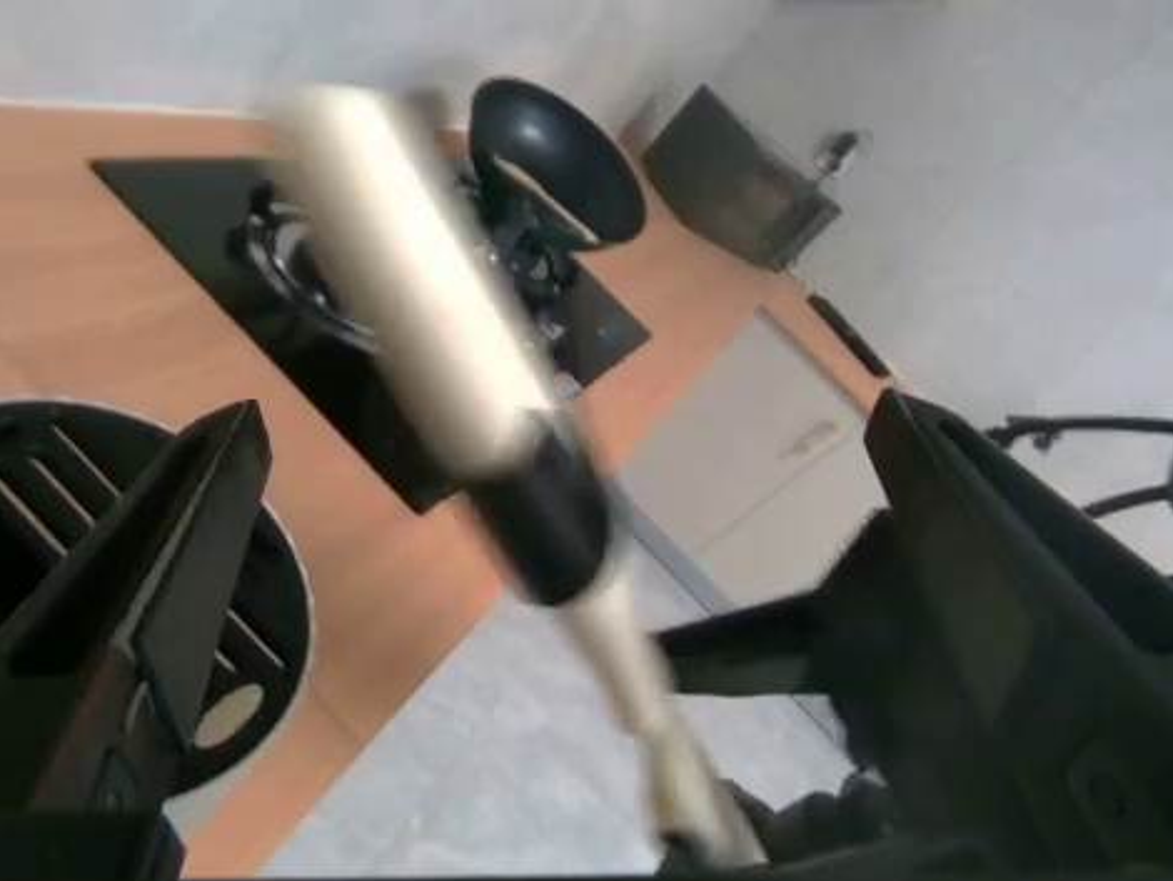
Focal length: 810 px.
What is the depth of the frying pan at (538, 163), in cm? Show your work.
Real span ≈ 25.5 cm
Edges: (470, 129), (644, 216)
Span in pixels = √((644 - 470)² + (216 - 129)²) = 195 px
Depth = focal length · real span / span in pixels = 810 · 25.5 / 195 = 105.9 cm
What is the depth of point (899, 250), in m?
1.733
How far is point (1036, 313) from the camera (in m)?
1.667
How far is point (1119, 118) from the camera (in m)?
1.526
